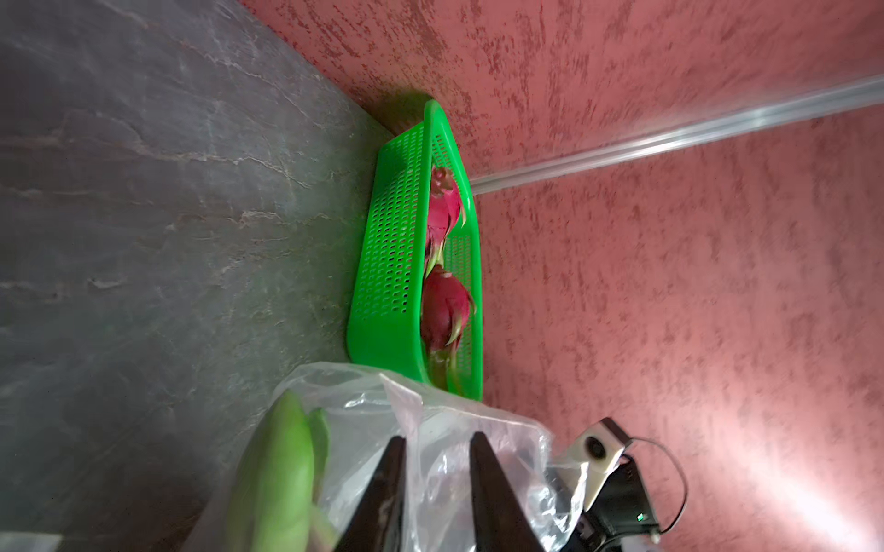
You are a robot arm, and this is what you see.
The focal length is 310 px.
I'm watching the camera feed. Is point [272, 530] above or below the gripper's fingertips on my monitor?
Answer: Below
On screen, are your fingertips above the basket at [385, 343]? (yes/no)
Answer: No
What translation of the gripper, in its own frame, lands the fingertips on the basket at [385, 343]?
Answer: Left by 2.0 inches / down by 3.7 inches / forward by 6.5 inches
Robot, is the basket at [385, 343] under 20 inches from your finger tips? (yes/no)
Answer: Yes
